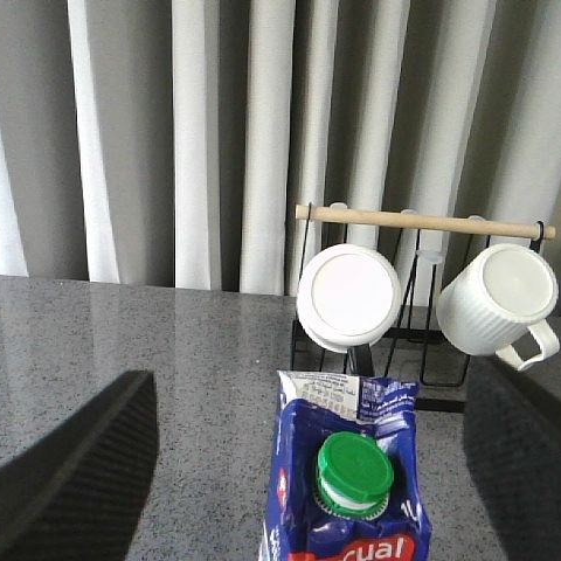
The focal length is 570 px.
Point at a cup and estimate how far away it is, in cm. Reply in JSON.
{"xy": [503, 297], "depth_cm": 48.5}
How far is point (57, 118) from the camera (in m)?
0.675
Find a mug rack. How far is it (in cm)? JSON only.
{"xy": [357, 361], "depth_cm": 48.4}
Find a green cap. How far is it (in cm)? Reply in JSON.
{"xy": [354, 470], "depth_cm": 22.1}
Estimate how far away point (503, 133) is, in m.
0.686
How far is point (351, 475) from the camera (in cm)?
21.8
